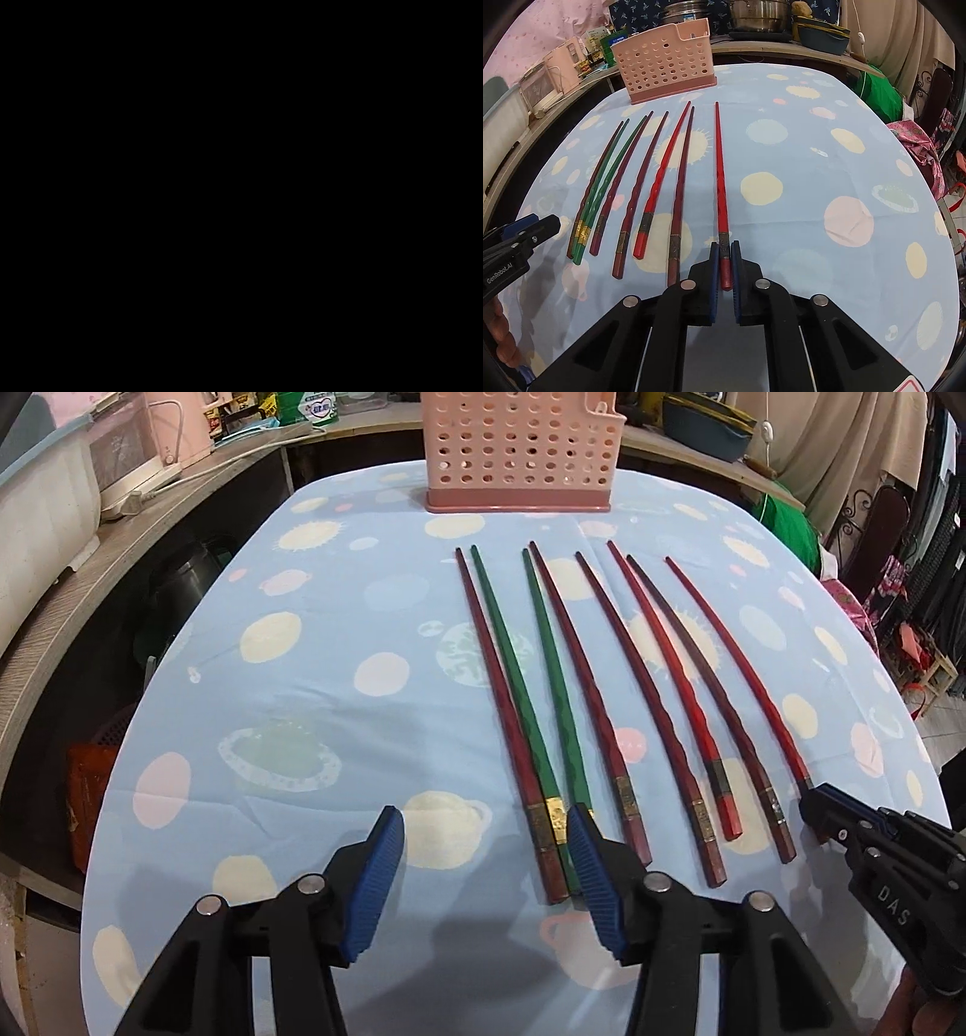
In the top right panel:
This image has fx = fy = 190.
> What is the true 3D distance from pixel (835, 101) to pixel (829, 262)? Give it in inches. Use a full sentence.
distance from pixel (835, 101) to pixel (829, 262) is roughly 11.0 in
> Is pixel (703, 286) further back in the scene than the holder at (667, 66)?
Nope
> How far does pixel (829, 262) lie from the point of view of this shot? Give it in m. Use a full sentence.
The camera is separated from pixel (829, 262) by 0.111 m.
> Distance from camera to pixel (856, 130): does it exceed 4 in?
Yep
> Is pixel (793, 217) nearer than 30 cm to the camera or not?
Yep
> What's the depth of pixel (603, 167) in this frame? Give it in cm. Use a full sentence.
The estimated depth of pixel (603, 167) from the camera is 20.1 cm.
